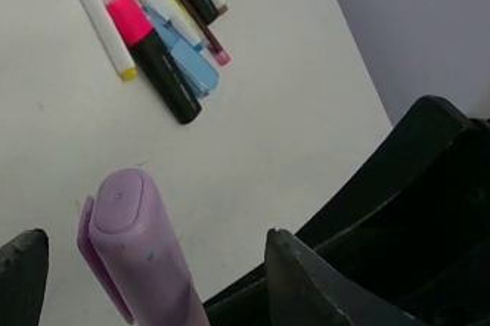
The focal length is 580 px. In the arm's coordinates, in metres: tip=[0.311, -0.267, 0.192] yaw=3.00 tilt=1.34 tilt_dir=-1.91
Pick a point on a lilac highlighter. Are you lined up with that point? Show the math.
Lilac highlighter: pixel (129, 244)
Going straight down, the gripper lands at: (163, 239)
Offset right in the picture: about -0.017 m
Offset up in the picture: about -0.006 m
Picture right, in the arm's axes = (cos(yaw), sin(yaw)) = (cos(3.00), sin(3.00)) = (-0.990, 0.141)
Picture up, in the arm's axes = (-sin(yaw), cos(yaw)) = (-0.141, -0.990)
Move = offset right * picture right + offset up * picture up = -0.017 * (-0.990, 0.141) + (-0.006) * (-0.141, -0.990) = (0.018, 0.004) m
New position = tip + move = (0.311, -0.267) + (0.018, 0.004) = (0.329, -0.263) m
Distance to move = sqrt(0.018^2 + 0.004^2) = 0.018 m
Lined up (within 0.02 m)? 0.018 < 0.02, so yes
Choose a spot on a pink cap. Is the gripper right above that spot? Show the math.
Pink cap: pixel (132, 22)
Going straight down, the gripper lands at: (163, 239)
Offset right in the picture: about 0.099 m (measured parallel to the ground, though from here the point appears left of the landing spot)
Offset up in the picture: about 0.206 m
Picture right, in the arm's axes = (cos(yaw), sin(yaw)) = (cos(3.00), sin(3.00)) = (-0.990, 0.141)
Picture up, in the arm's axes = (-sin(yaw), cos(yaw)) = (-0.141, -0.990)
Move = offset right * picture right + offset up * picture up = 0.099 * (-0.990, 0.141) + 0.206 * (-0.141, -0.990) = (-0.127, -0.190) m
New position = tip + move = (0.311, -0.267) + (-0.127, -0.190) = (0.184, -0.457) m
Distance to move = sqrt((-0.127)^2 + (-0.190)^2) = 0.229 m
Lined up (within 0.02 m)? 0.229 >= 0.02, so no
